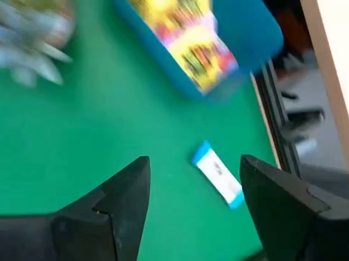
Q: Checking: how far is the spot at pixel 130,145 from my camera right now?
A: roughly 11 inches
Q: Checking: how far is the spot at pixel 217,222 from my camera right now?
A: roughly 13 inches
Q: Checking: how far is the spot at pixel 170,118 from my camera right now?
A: roughly 12 inches
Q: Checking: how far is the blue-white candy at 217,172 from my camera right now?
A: roughly 12 inches
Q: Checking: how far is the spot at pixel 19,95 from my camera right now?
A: roughly 10 inches
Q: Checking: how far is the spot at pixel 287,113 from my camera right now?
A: roughly 14 inches
